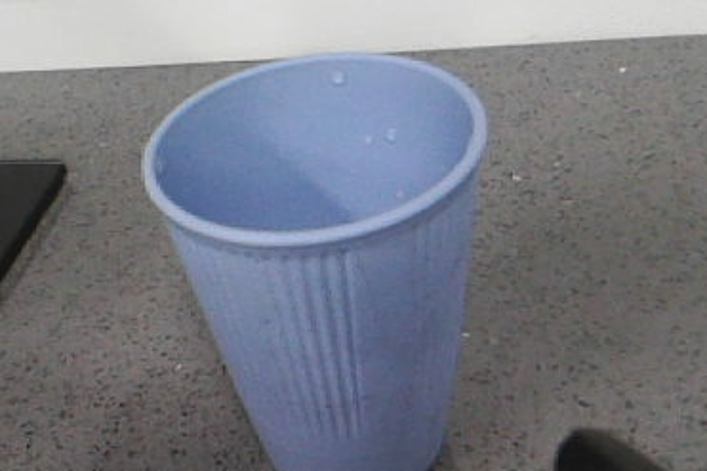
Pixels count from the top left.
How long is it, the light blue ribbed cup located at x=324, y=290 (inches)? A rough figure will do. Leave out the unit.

5

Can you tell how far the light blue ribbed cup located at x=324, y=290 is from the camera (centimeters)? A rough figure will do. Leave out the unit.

20

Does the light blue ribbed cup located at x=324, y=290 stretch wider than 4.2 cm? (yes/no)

yes

